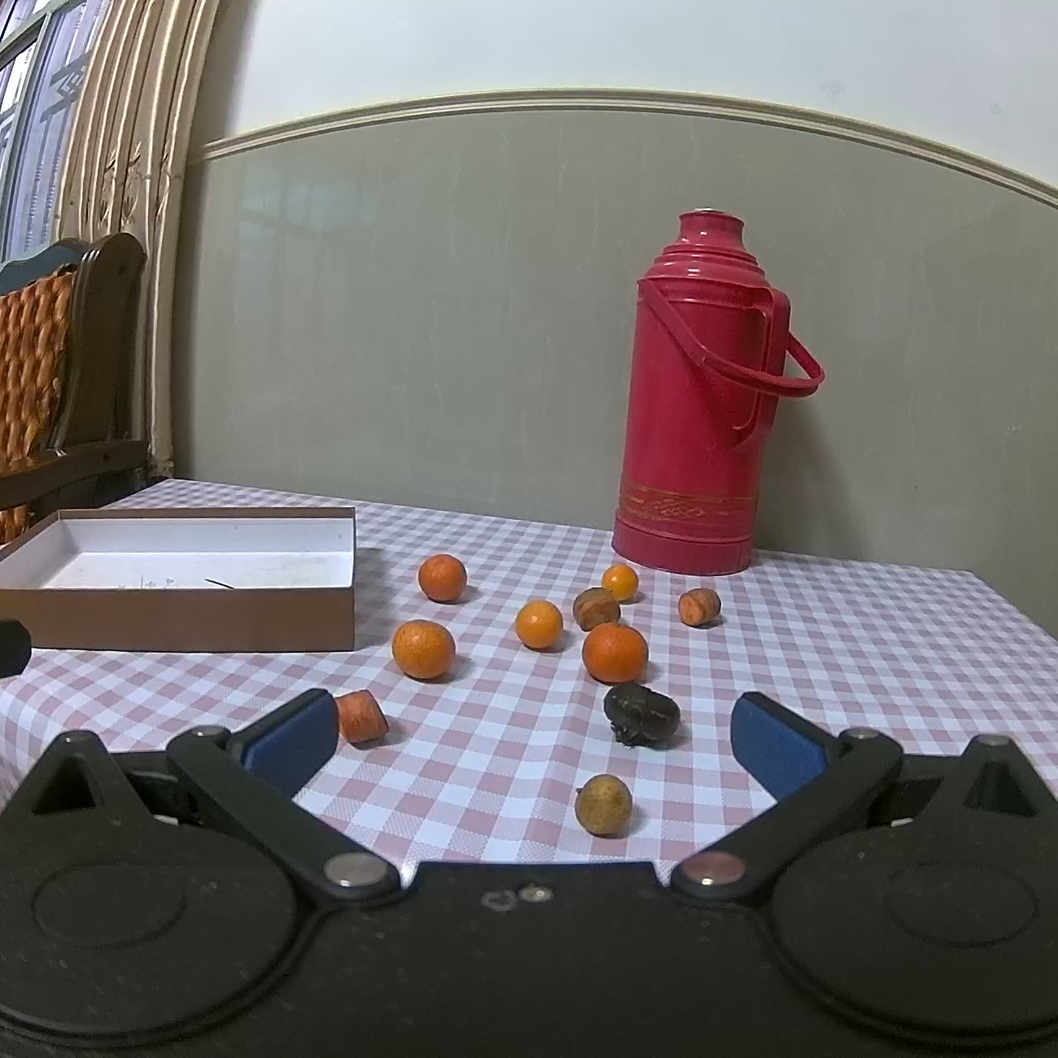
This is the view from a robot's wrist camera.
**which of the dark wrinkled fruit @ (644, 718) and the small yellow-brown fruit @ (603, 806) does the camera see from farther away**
the dark wrinkled fruit

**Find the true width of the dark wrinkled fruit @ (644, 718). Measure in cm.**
4 centimetres

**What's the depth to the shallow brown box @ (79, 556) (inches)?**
19 inches

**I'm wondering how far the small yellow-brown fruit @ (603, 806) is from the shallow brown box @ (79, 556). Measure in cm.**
56 centimetres

